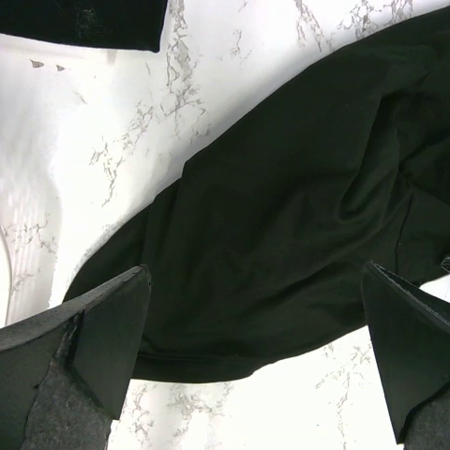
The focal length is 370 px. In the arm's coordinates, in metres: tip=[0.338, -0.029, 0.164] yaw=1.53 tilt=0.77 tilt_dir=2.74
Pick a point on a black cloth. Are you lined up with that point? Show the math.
Black cloth: at (375, 157)
Spot straight below the gripper: (199, 223)
Offset right in the image ≈ 0.132 m
Offset up in the image ≈ 0.047 m
Image right, in the arm's axes = (cos(yaw), sin(yaw)) = (cos(1.53), sin(1.53)) = (0.041, 0.999)
Image up, in the arm's axes = (-sin(yaw), cos(yaw)) = (-0.999, 0.041)
Move = offset right · image right + offset up · image up = 0.132 · (0.041, 0.999) + 0.047 · (-0.999, 0.041) = (-0.042, 0.134) m
New position = tip + move = (0.338, -0.029) + (-0.042, 0.134) = (0.296, 0.105) m
Length of the move = √((-0.042)² + 0.134²) = 0.140 m
Lined up (within 0.02 m)? 0.140 ≥ 0.02, so no
